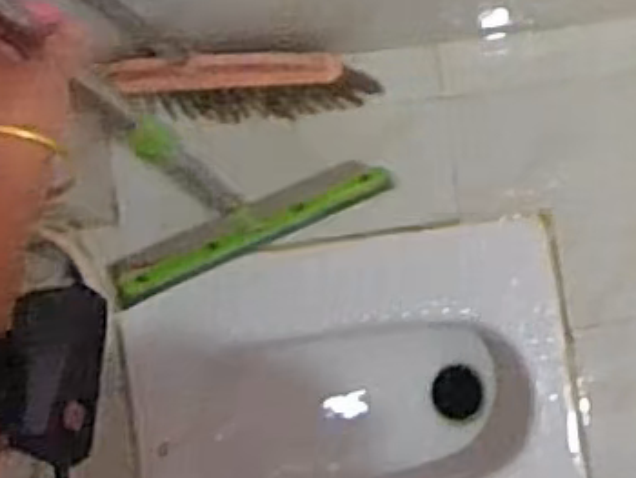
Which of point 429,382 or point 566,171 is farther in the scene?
point 429,382

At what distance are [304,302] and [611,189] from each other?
0.39 metres

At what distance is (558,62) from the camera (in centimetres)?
117.6

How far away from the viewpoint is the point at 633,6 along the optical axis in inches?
46.28

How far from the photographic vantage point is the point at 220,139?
3.905 feet

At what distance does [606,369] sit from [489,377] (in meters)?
0.20

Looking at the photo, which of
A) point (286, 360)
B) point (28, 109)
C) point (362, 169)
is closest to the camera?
point (28, 109)

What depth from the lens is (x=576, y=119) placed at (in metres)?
1.19

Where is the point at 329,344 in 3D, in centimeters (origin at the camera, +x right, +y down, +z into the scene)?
(1.6, 13.3, 132.9)

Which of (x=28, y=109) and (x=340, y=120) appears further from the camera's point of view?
(x=340, y=120)

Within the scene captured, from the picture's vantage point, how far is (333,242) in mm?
1204

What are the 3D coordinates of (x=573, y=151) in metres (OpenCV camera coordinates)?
(0.301, -0.103, 1.201)

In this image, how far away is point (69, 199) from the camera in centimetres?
116.1

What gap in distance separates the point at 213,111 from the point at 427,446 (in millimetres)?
524

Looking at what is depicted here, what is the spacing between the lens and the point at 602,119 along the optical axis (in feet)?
3.92

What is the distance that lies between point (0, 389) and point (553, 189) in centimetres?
87.1

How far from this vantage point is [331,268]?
1.22 m

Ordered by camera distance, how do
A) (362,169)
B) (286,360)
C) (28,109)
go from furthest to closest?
(286,360), (362,169), (28,109)

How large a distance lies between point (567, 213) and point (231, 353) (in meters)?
0.44

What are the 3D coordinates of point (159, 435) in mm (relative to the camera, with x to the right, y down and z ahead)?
(-182, 229, 1249)

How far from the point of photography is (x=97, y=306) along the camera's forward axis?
0.45m

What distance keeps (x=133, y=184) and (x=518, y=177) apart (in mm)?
450

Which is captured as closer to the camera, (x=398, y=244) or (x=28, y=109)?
(x=28, y=109)
